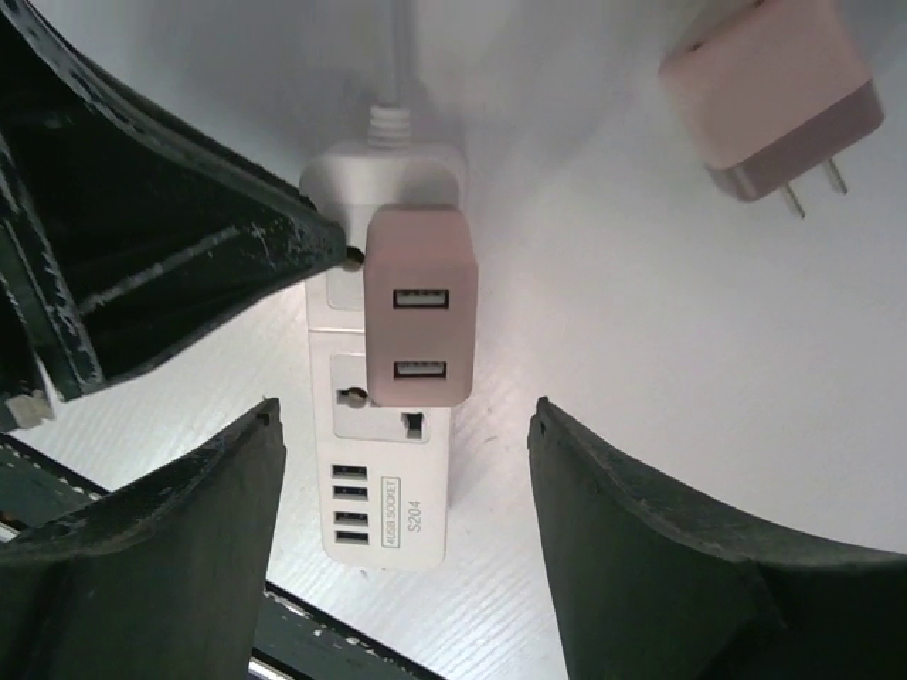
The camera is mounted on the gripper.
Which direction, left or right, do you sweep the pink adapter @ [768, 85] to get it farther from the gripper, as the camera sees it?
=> Right
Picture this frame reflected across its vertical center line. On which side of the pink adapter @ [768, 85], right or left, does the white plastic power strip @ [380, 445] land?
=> Right
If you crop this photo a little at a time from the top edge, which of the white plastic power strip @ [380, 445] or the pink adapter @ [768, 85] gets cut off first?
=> The pink adapter
